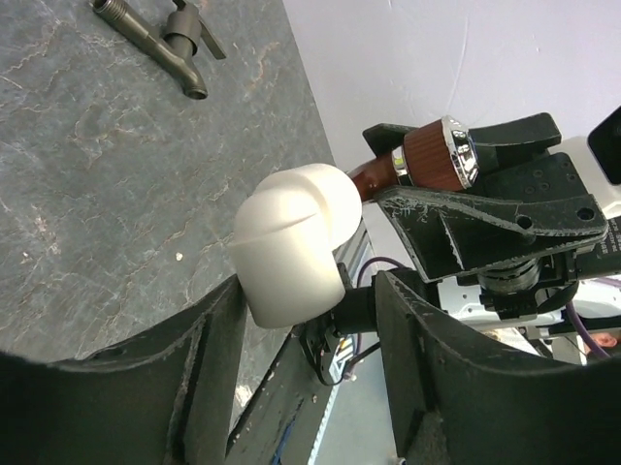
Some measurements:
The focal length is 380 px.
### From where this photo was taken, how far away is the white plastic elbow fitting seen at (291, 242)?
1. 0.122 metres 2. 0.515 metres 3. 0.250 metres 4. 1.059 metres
1

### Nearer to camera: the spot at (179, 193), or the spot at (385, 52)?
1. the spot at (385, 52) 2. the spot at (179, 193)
2

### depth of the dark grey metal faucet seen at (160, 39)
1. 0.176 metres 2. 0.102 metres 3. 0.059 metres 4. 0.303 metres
4

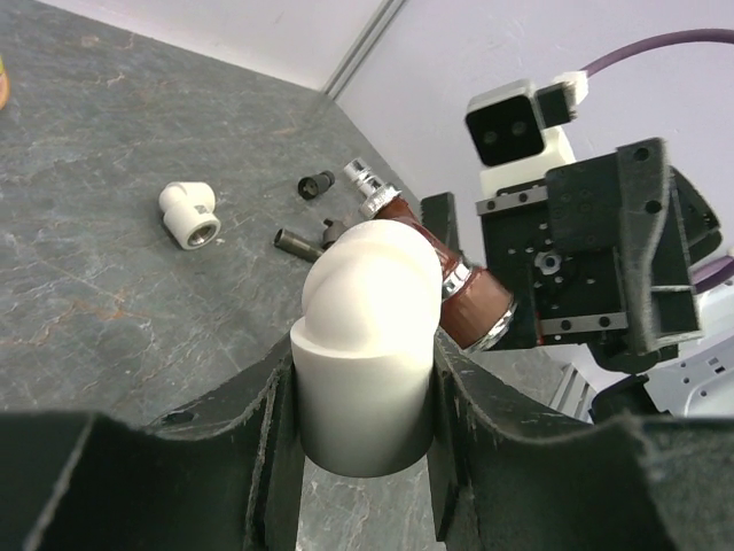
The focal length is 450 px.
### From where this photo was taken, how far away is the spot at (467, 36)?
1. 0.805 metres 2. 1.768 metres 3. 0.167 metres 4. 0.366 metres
1

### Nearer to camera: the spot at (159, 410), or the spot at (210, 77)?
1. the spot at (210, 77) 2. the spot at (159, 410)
2

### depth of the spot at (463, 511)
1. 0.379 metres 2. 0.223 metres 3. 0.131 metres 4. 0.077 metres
4

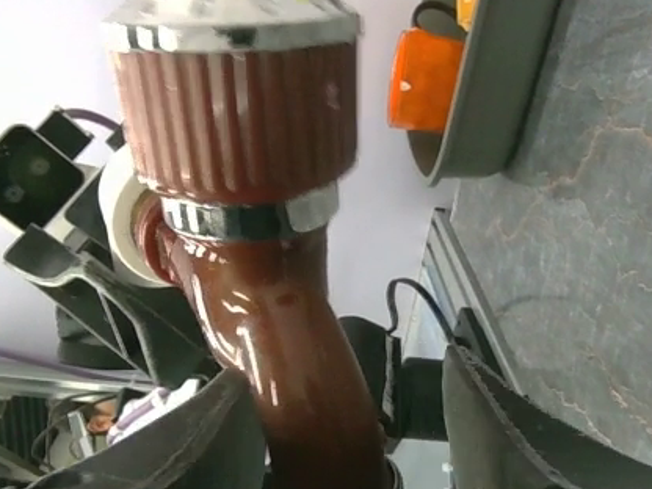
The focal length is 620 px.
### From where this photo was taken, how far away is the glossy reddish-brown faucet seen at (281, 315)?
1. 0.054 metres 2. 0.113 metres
2

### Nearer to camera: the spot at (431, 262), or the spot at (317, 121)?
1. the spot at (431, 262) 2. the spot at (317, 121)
2

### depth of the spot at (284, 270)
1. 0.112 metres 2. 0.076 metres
1

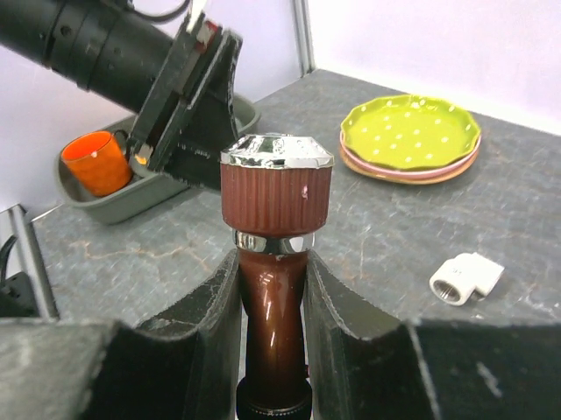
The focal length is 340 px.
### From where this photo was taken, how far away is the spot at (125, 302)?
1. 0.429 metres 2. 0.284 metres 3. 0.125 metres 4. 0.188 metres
1

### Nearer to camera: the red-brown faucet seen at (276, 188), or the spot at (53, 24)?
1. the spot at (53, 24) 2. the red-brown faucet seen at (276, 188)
2

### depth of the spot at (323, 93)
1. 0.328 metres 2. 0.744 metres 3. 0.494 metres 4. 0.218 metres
2

